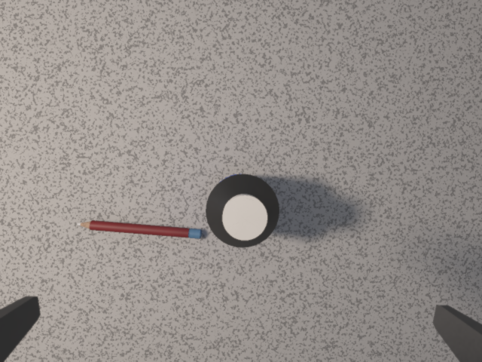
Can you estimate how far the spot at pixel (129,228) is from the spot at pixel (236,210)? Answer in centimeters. about 15.7 cm
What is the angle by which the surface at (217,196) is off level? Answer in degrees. about 56 degrees
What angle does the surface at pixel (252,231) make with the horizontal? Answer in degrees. about 0 degrees
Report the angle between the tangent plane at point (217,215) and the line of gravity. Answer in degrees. about 35 degrees
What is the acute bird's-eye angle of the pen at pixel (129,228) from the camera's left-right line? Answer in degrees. about 5 degrees
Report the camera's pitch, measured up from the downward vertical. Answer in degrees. about 2 degrees
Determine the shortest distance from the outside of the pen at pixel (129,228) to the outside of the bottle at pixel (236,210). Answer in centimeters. about 2.1 cm
